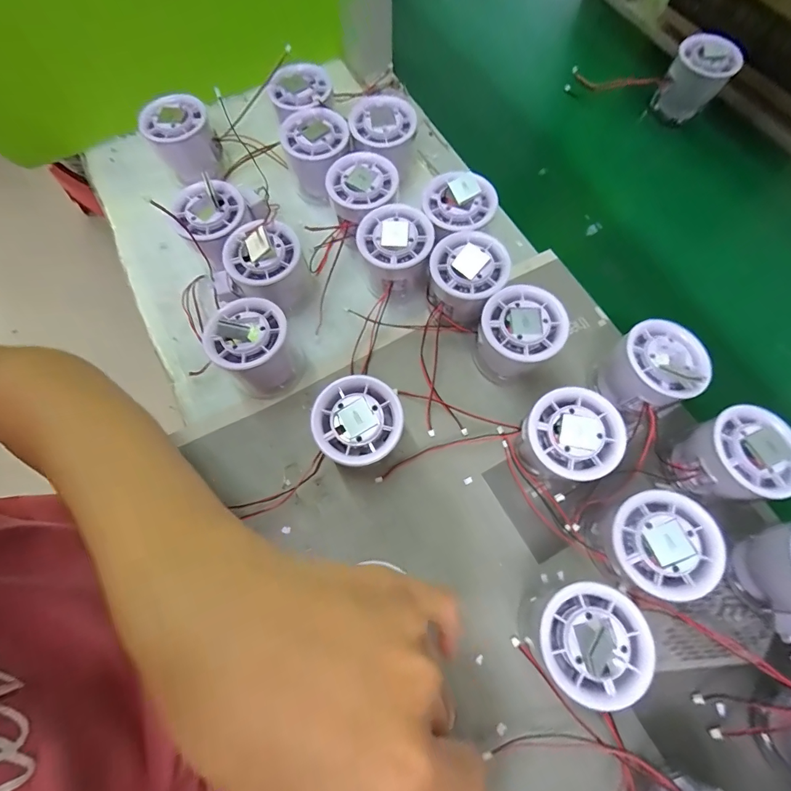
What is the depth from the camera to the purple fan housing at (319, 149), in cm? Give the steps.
Opposite edges: (315, 107), (315, 202)
Actual size parallel to the image plane ~ 8.6 cm
Size in the image = 202 - 107 = 95 px
Focal length ~ 400 px
Depth = focal length * actual size / size in the image = 400 * 8.6 / 95 = 36.2 cm
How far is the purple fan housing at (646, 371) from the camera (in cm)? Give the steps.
Opposite edges: (596, 372), (713, 372)
Actual size parallel to the image plane ~ 8.4 cm
Size in the image = 713 - 596 = 117 px
Depth = focal length * actual size / size in the image = 400 * 8.4 / 117 = 28.7 cm
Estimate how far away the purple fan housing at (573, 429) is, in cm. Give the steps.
Opposite edges: (520, 435), (627, 435)
Actual size parallel to the image plane ~ 7.3 cm
Size in the image = 627 - 520 = 107 px
Depth = focal length * actual size / size in the image = 400 * 7.3 / 107 = 27.3 cm
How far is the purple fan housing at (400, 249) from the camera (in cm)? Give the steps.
Opposite edges: (395, 203), (395, 295)
Actual size parallel to the image plane ~ 7.4 cm
Size in the image = 295 - 203 = 92 px
Depth = focal length * actual size / size in the image = 400 * 7.4 / 92 = 32.2 cm
